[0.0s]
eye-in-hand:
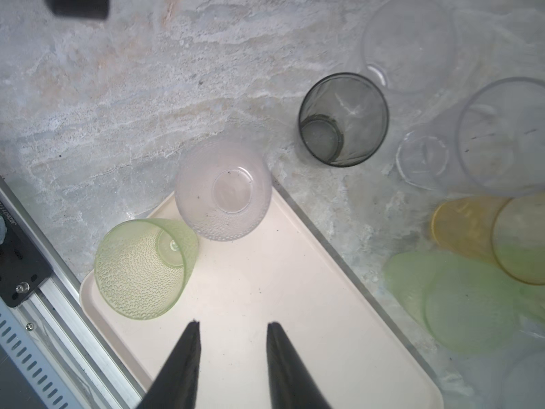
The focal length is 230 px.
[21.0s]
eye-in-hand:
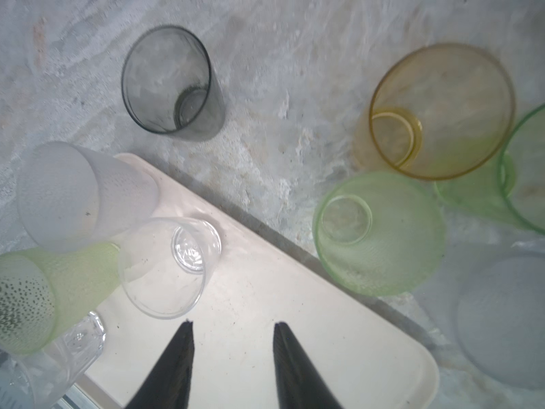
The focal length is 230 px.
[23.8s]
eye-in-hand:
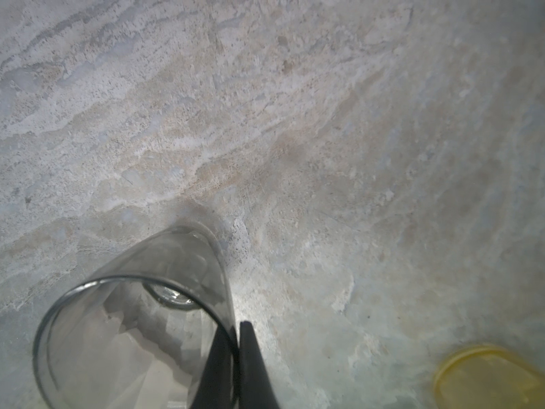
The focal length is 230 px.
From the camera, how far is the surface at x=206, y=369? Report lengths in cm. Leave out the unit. 6.6
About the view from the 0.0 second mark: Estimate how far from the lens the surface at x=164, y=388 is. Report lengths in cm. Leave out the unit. 5.8
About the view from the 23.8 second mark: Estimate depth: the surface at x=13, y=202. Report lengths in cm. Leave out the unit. 14.9
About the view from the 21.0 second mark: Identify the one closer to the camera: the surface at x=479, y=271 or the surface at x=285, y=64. surface at x=479, y=271
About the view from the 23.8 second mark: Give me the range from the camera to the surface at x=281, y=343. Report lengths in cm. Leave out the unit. 16.4
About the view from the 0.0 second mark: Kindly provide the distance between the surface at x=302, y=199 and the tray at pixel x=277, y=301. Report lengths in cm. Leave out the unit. 11.8
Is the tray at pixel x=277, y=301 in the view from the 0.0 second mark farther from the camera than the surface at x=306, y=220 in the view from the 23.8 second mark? yes
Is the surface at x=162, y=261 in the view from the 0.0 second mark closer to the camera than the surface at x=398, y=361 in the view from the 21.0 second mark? yes
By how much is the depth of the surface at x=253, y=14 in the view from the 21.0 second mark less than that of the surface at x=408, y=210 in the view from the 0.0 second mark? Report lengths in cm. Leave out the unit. 6.5
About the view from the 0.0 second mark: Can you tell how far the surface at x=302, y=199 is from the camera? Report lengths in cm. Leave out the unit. 28.3
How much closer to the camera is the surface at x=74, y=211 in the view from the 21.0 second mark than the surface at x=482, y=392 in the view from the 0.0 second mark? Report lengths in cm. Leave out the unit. 16.8
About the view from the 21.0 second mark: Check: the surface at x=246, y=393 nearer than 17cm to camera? no
